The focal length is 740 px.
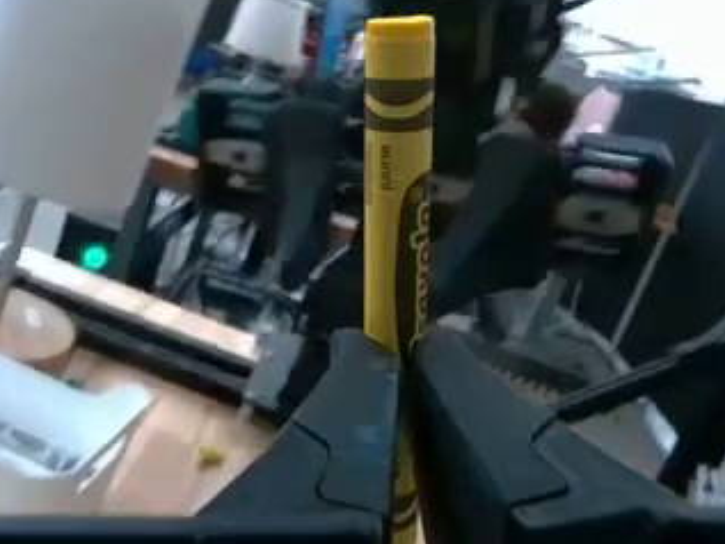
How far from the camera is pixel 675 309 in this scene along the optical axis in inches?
147.16

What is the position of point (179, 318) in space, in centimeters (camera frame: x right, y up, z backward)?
(-20.9, -5.3, -84.0)

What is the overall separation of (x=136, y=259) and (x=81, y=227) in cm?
30.8

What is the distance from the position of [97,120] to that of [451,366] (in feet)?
1.667

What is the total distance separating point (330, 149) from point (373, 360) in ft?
0.641

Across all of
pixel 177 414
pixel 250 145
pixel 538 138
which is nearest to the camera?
pixel 538 138

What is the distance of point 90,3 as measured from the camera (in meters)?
0.500

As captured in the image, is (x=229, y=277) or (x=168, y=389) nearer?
(x=168, y=389)

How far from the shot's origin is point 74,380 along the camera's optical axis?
0.655 m

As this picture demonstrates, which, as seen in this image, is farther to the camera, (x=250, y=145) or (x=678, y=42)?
(x=678, y=42)

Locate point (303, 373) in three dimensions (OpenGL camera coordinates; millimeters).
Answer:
(-58, -98, -721)

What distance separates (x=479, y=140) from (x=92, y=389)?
492mm

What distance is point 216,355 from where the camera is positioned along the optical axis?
0.772 m

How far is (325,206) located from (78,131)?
1.101ft

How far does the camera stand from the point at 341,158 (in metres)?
0.289

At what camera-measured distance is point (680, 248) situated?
12.742 ft

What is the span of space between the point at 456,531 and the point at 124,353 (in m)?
0.687

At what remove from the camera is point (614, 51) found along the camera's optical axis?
4952 mm

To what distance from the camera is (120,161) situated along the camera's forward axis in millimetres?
569

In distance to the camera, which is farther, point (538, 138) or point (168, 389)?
point (168, 389)

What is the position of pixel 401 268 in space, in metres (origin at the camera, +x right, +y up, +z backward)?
(0.005, 0.001, -0.101)

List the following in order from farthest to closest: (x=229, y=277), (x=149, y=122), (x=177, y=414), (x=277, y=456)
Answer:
1. (x=229, y=277)
2. (x=177, y=414)
3. (x=149, y=122)
4. (x=277, y=456)

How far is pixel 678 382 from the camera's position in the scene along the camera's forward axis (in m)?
0.701
